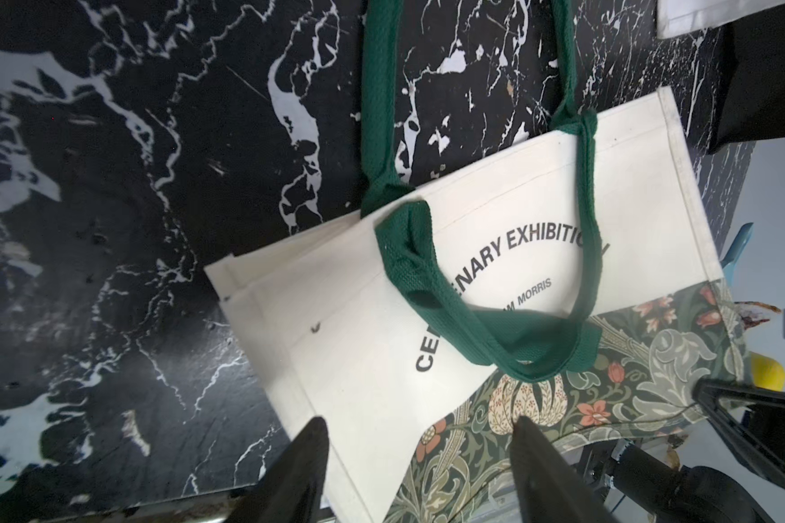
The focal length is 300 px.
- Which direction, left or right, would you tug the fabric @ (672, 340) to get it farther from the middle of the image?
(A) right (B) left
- A
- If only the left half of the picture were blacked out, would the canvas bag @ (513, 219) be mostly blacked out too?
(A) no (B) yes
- A
